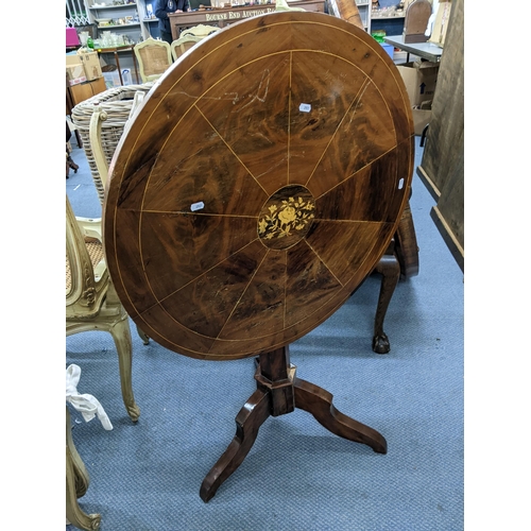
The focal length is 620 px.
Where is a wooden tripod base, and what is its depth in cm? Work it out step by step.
Pixel: (280, 404)
Edge pixels: (202, 484), (331, 397)
Apparent size = sqrt((331 - 202)^2 + (484 - 397)^2) = 156 px
Real size: about 46.7 cm
Distance from the camera = focal length * real size / apparent size = 620 * 46.7 / 156 = 185.6 cm
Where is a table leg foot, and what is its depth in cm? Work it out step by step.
Pixel: (238, 443)
Edge pixels: (204, 500), (267, 393)
Apparent size = sqrt((267 - 204)^2 + (500 - 393)^2) = 124 px
Real size: about 37.1 cm
Distance from the camera = focal length * real size / apparent size = 620 * 37.1 / 124 = 185.5 cm
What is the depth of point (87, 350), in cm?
247.3
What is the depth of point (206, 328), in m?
1.521
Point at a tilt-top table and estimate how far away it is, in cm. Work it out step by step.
Pixel: (261, 203)
Edge pixels: (202, 496), (300, 12)
Apparent size = sqrt((300 - 202)^2 + (496 - 12)^2) = 494 px
Real size: about 113.4 cm
Distance from the camera = focal length * real size / apparent size = 620 * 113.4 / 494 = 142.3 cm
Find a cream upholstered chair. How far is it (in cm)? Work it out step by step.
Pixel: (95, 276)
Edge pixels: (95, 110), (133, 420)
Apparent size = sqrt((133 - 95)^2 + (420 - 110)^2) = 312 px
Real size: about 97.6 cm
Distance from the camera = focal length * real size / apparent size = 620 * 97.6 / 312 = 193.9 cm
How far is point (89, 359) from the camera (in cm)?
242.3
